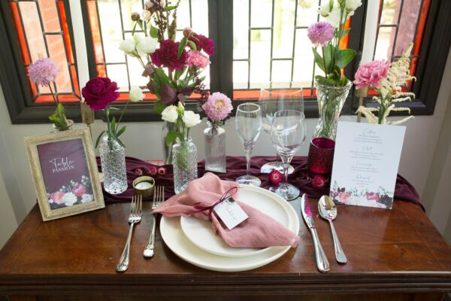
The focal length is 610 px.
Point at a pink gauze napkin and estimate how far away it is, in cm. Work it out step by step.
Pixel: (238, 234)
Endpoints: (175, 195), (297, 244)
Size in pixels = sqrt((297 - 175)^2 + (244 - 195)^2) = 131 px
Real size ≈ 27.5 cm
Distance = focal length * real size / size in pixels = 610 * 27.5 / 131 = 128.1 cm
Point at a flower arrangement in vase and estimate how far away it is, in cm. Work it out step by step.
Pixel: (113, 132)
Endpoints: (104, 78), (117, 193)
Size in pixels = sqrt((117 - 104)^2 + (193 - 78)^2) = 116 px
Real size ≈ 26.6 cm
Distance = focal length * real size / size in pixels = 610 * 26.6 / 116 = 139.9 cm
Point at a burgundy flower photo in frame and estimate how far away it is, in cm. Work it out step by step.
Pixel: (65, 173)
Endpoints: (54, 132), (74, 214)
Size in pixels = sqrt((74 - 54)^2 + (214 - 132)^2) = 84 px
Real size ≈ 18.7 cm
Distance = focal length * real size / size in pixels = 610 * 18.7 / 84 = 135.8 cm
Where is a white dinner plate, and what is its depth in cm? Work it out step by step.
Pixel: (222, 261)
Endpoints: (167, 246), (298, 231)
Size in pixels = sqrt((298 - 167)^2 + (246 - 231)^2) = 132 px
Real size ≈ 26.5 cm
Distance = focal length * real size / size in pixels = 610 * 26.5 / 132 = 122.5 cm
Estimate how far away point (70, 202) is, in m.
1.371
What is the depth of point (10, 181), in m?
1.835
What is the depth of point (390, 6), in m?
1.759
